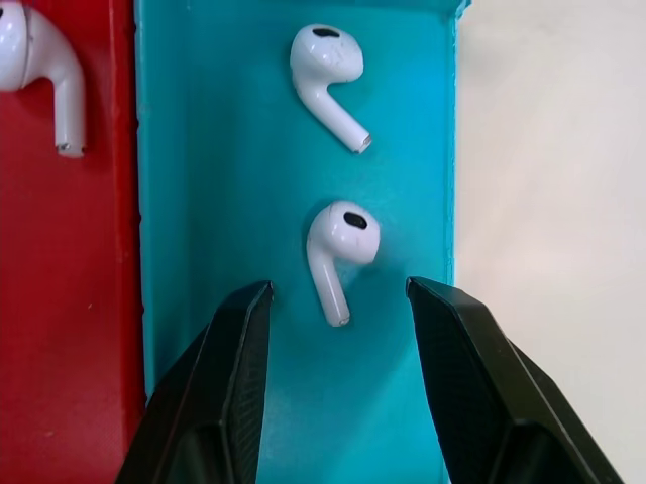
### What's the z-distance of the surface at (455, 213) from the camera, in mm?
around 126 mm

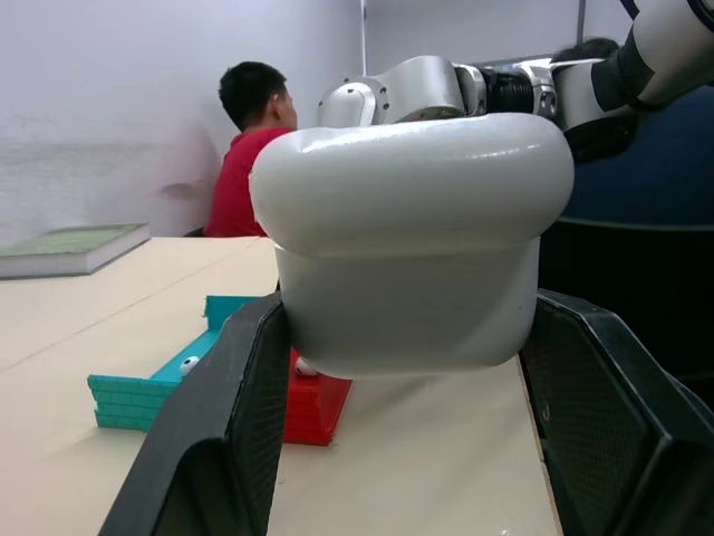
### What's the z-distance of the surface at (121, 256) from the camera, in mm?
around 694 mm

